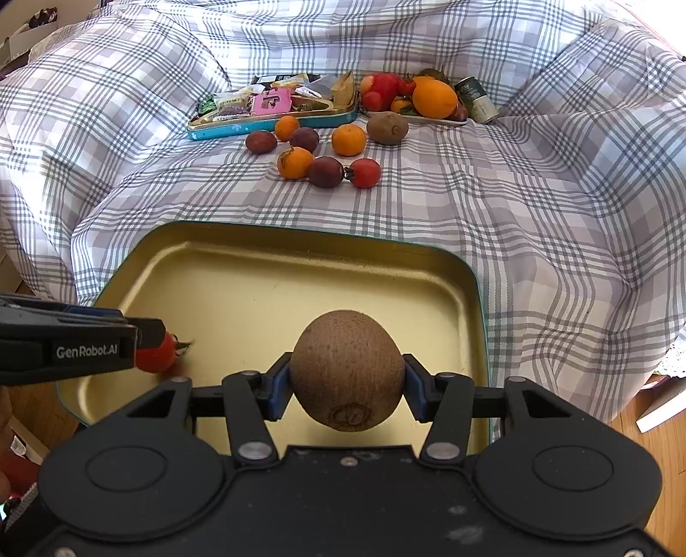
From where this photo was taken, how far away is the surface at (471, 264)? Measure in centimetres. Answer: 26 cm from the camera.
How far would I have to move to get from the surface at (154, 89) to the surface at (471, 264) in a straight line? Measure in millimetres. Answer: Close to 601 mm.
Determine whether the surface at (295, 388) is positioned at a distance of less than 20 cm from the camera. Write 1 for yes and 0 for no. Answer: 1
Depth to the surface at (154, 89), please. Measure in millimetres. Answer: That's 426 mm.
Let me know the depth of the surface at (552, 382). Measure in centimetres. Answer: It's roughly 25 cm from the lens.
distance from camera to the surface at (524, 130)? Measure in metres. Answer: That's 0.42 m.
